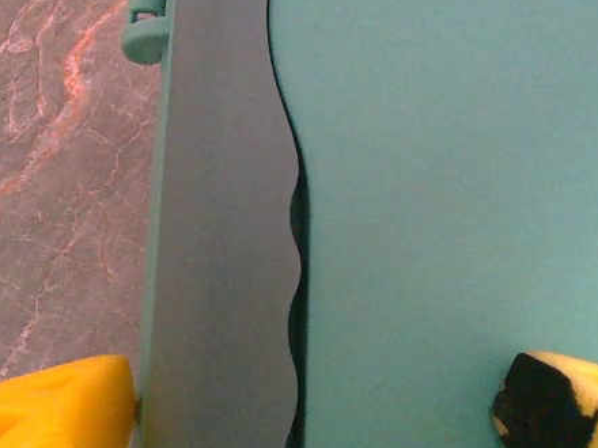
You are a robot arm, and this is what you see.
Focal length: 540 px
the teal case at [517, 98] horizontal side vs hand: Right
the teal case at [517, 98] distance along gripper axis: 0.026 meters
